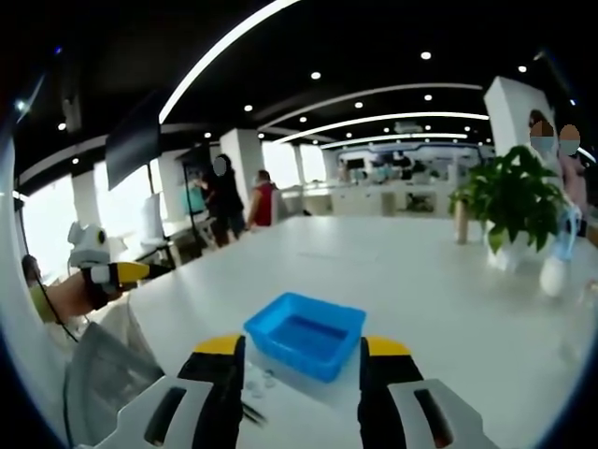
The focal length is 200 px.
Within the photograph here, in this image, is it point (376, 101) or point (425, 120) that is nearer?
point (376, 101)

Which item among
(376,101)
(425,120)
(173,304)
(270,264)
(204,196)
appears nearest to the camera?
(173,304)

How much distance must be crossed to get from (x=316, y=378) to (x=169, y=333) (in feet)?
1.131

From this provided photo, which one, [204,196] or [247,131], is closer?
[204,196]

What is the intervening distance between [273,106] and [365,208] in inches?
95.24

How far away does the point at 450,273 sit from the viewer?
16.08 inches

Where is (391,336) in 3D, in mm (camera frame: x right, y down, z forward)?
(153, 165, 286)

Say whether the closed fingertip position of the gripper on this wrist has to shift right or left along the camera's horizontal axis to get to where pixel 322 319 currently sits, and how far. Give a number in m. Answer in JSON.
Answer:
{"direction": "right", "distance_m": 0.035}

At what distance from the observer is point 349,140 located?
15.820 ft

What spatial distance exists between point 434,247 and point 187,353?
0.766 m

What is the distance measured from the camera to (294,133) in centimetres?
445.3

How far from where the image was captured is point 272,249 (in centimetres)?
81.7

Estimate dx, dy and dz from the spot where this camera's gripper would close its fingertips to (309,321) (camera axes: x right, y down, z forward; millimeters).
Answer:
(12, 94, 232)

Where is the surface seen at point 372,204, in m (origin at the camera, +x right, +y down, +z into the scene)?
(0.936, -0.465, 2.473)

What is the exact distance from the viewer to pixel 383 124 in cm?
419.0

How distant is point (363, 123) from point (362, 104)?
1.112 meters

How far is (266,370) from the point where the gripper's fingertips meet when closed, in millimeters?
203

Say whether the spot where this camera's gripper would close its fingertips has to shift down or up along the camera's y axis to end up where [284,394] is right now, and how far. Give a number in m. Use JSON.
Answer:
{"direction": "down", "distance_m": 0.152}

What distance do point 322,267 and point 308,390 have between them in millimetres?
395

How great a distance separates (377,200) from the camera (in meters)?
2.415

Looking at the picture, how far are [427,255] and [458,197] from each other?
22.3 centimetres

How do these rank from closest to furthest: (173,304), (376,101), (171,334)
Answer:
(171,334), (173,304), (376,101)

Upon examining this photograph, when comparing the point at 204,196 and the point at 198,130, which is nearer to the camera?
the point at 204,196

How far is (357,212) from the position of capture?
2640 mm

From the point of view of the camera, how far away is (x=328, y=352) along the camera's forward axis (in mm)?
280

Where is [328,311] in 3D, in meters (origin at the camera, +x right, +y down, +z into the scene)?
(0.047, 0.126, 0.328)

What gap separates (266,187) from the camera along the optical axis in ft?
6.119
